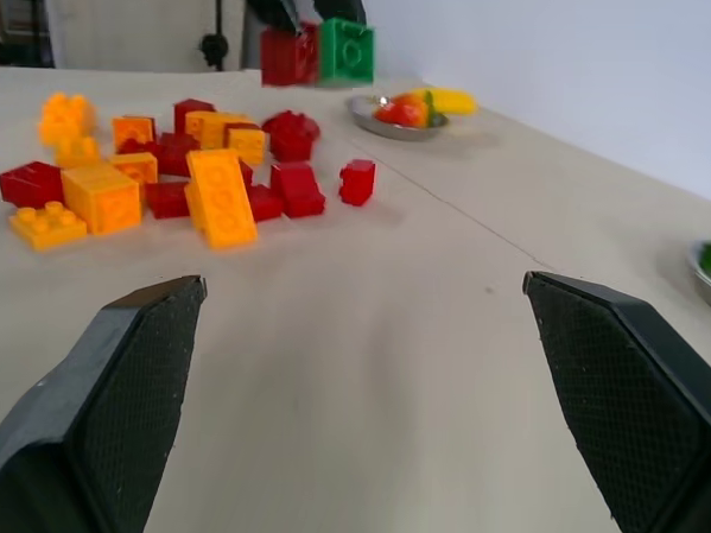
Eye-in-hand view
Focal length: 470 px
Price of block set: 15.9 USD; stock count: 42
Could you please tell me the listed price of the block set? The block set is listed at 15.9 USD.
Depth-wise, point <68, 253> or point <351, 194>: which comes first? Reply in plain English. point <68, 253>
How much extra distance from the camera does point <359, 99> have compared with point <571, 388>? Reply in plain English. Roughly 571 mm.
Which of point <179, 144> and point <258, 232> is the camera farther from? Reply in plain English. It would be point <179, 144>.
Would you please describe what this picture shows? A pale tabletop holds a pile of red and yellow-orange toy blocks, with a silvery dish of colourful items behind them, a red and a green block near a dark gripper at the top, and two dark gripper fingers in the foreground.
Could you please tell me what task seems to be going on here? Toy building blocks appear to be getting picked up and sorted on a table.
Say which is nearer to the lens: point <705, 473> or the green block at pixel <347, 52>. Reply in plain English. The nearer one is point <705, 473>.
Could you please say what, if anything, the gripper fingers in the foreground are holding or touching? Nothing, they are open and empty
